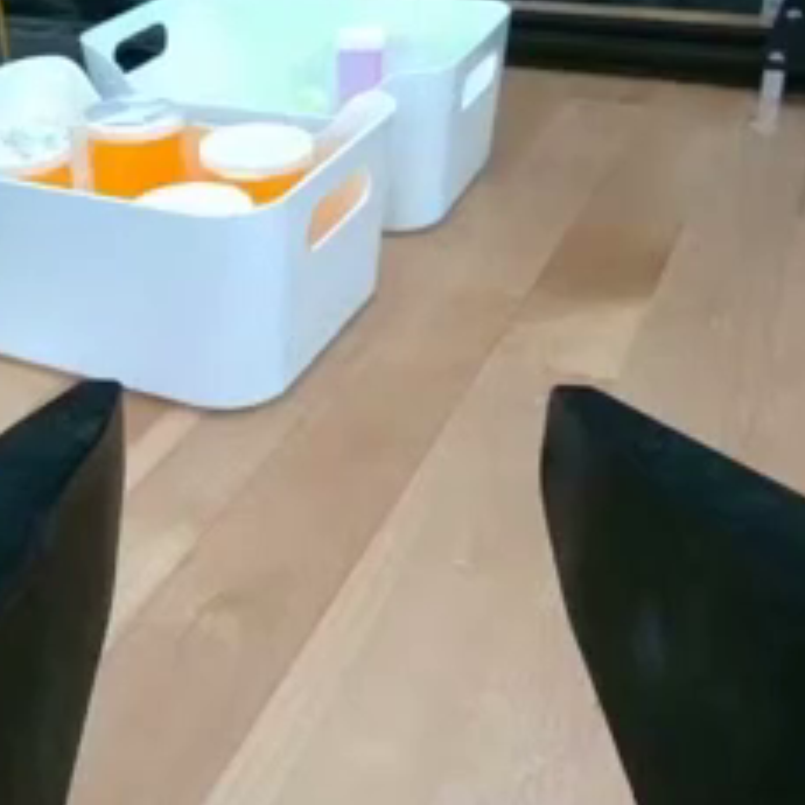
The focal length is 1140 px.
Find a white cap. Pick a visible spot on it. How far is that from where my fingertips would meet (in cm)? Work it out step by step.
Where the fingertips would meet: at (343, 446), depth ≈ 11.0 cm
White cap: at (246, 152), depth ≈ 46.3 cm
Ahead = object depth − fingertip depth = 46.3 − 11.0 = 35.3 cm
Right of the fingertips ≈ -0.7 cm
Down from the fingertips ≈ -5.8 cm
Total distance = √(ahead² + right² + down²) = √(35.3² + (-0.7)² + (-5.8)²) = 35.8 cm
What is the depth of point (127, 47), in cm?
62.1
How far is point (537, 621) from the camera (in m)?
0.31
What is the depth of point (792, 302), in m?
0.46
